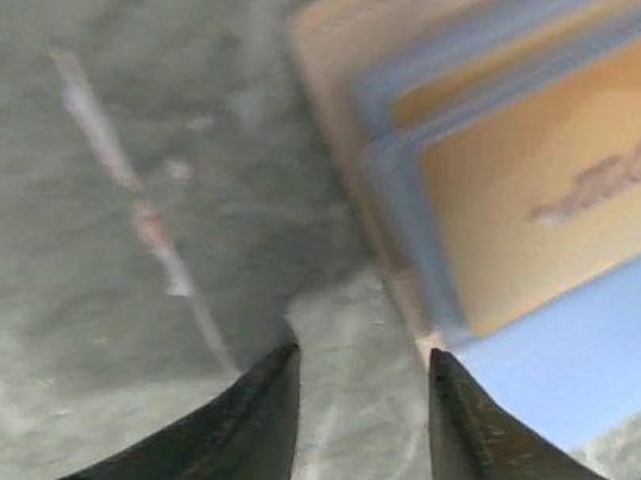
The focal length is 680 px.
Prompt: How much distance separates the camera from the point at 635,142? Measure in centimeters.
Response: Somewhere near 12.4 cm.

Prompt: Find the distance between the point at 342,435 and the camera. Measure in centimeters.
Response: 17.3 cm or so.

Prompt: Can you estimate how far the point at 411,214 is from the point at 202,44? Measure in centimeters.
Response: It comes to 4.4 cm.

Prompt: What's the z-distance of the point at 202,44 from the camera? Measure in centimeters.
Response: The depth is 10.7 cm.

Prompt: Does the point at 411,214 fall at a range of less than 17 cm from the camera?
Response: Yep.

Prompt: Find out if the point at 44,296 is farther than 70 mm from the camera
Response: Yep.

